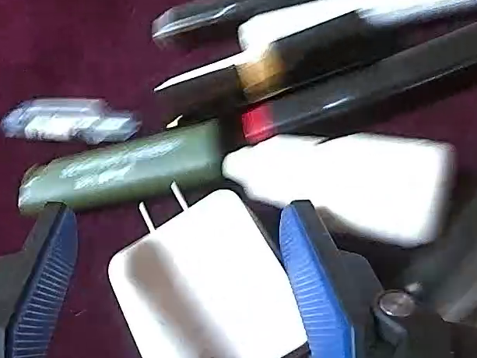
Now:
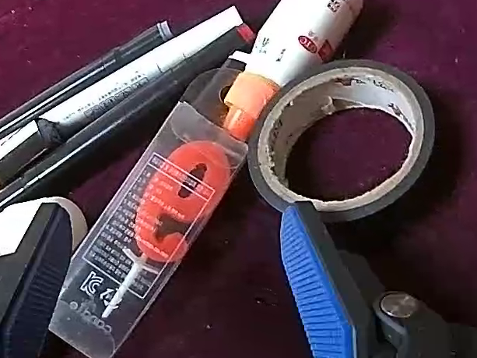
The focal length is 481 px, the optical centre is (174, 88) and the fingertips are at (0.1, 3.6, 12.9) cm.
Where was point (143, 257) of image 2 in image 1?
out of view
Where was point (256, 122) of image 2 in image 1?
out of view
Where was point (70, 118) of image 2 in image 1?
[385, 18]
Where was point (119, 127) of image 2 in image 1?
out of view
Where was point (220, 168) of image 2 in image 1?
out of view
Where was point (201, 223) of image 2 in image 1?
out of view
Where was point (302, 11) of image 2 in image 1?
out of view
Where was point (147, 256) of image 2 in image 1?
out of view
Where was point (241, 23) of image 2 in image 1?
out of view
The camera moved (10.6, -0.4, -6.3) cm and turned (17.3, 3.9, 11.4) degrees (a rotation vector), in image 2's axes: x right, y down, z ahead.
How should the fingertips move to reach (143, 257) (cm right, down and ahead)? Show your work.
Match in image 1: out of view, so can't triangulate
Estimated depth ≈ 14.3 cm
Right of the camera ≈ -1.0 cm
Down from the camera ≈ 5.2 cm
From the fingertips = (right, down, depth) - fingertips = (-1.0, 5.2, 14.3) - (0.1, 3.6, 12.9) = (-1.1, 1.6, 1.4) cm
Between the fingers? no
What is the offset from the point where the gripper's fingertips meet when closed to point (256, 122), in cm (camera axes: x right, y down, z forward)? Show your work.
Match in image 1: out of view, so can't triangulate
Estimated depth ≈ 15.3 cm
Right of the camera = (x - centre x) × depth / focal length = (256 - 174) × 15.3 / 481 = 2.6 cm
Down from the camera = (y - centre y) × depth / focal length = (122 - 88) × 15.3 / 481 = 1.1 cm
From the fingertips = (right, down, depth) - fingertips = (2.6, 1.1, 15.3) - (0.1, 3.6, 12.9) = (2.5, -2.5, 2.4) cm
Between the fingers? no
